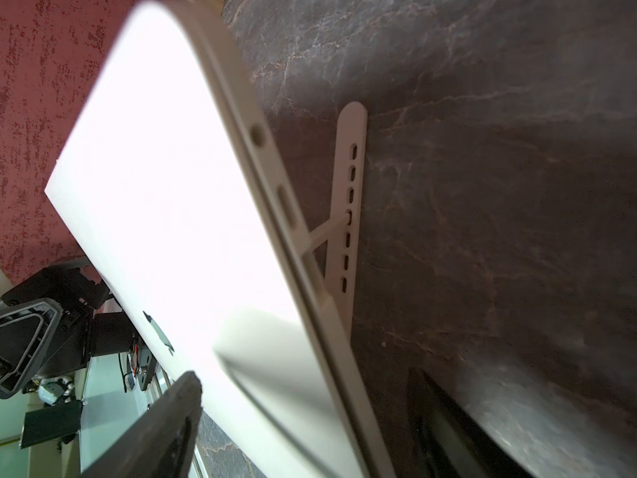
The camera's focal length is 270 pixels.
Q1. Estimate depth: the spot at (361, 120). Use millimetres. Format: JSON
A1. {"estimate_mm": 183}

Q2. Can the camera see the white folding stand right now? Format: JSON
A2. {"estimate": true}

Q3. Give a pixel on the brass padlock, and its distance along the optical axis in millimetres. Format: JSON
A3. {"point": null, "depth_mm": null}

